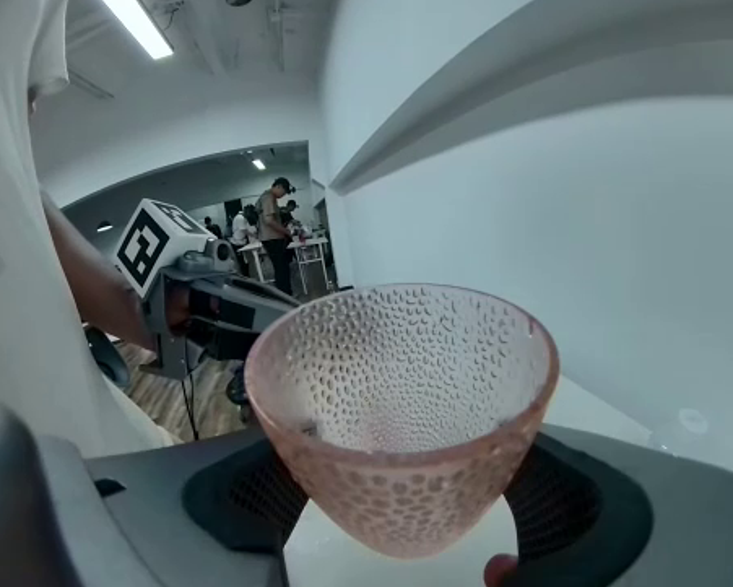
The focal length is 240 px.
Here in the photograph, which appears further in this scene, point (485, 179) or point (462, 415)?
point (485, 179)

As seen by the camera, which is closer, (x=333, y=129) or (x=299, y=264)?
(x=333, y=129)

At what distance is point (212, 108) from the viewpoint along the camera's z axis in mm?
2548

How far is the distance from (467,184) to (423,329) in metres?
0.78

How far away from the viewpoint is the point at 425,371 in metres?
0.10

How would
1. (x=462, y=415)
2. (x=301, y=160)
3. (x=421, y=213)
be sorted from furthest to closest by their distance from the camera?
(x=301, y=160) → (x=421, y=213) → (x=462, y=415)

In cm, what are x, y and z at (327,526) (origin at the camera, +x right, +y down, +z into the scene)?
(-6.7, 31.7, 26.5)

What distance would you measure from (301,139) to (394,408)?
11.763ft

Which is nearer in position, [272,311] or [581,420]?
[272,311]

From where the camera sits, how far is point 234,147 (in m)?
2.77

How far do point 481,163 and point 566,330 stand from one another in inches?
20.59

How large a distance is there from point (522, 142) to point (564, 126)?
0.12 meters

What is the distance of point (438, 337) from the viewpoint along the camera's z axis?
3.71 inches

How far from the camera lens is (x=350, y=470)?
0.04 metres

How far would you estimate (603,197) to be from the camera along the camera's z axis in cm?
31.2

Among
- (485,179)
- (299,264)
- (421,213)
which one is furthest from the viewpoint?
(299,264)

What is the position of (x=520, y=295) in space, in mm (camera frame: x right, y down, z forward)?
(408, 2, 575)

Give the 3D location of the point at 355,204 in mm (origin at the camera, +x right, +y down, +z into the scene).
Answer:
(-129, -901, 2445)

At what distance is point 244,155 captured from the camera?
15.085ft

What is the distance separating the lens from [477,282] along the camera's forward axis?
30.16 inches

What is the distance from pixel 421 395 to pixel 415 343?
0.03 m

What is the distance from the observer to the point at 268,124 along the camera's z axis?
2778mm

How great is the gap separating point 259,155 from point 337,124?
3717 millimetres
